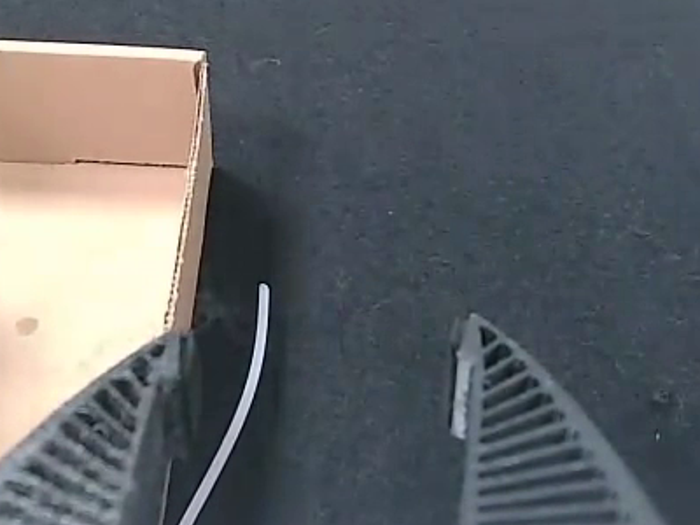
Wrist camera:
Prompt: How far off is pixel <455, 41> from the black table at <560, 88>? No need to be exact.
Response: 6 cm

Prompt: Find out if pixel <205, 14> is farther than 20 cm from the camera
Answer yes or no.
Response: Yes

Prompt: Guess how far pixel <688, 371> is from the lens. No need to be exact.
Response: 31 cm

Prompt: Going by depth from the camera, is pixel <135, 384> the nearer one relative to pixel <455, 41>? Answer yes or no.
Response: Yes

